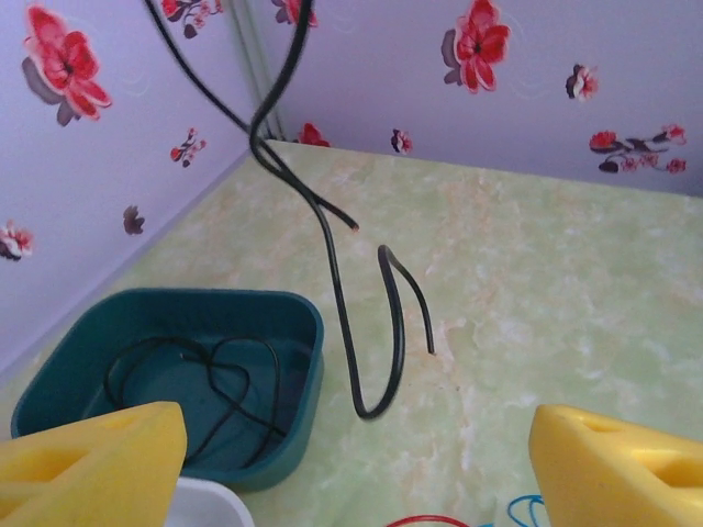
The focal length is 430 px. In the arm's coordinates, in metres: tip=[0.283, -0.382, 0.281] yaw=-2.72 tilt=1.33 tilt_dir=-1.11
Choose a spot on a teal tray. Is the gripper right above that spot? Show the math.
Teal tray: pixel (64, 394)
Spot straight below the gripper: below the image
Offset right in the image ≈ -0.298 m
Offset up in the image ≈ 0.146 m
Image right, in the arm's axes = (cos(yaw), sin(yaw)) = (cos(-2.72), sin(-2.72)) = (-0.912, -0.409)
Image up, in the arm's axes = (-sin(yaw), cos(yaw)) = (0.409, -0.912)
Move = offset right × image right + offset up × image up = -0.298 × (-0.912, -0.409) + 0.146 × (0.409, -0.912) = (0.331, -0.011) m
Goal = tip + move = (0.283, -0.382) + (0.331, -0.011) = (0.614, -0.393) m
Length of the move = √(0.331² + (-0.011)²) = 0.331 m
Lined up (within 0.02 m)? 0.331 ≥ 0.02, so no
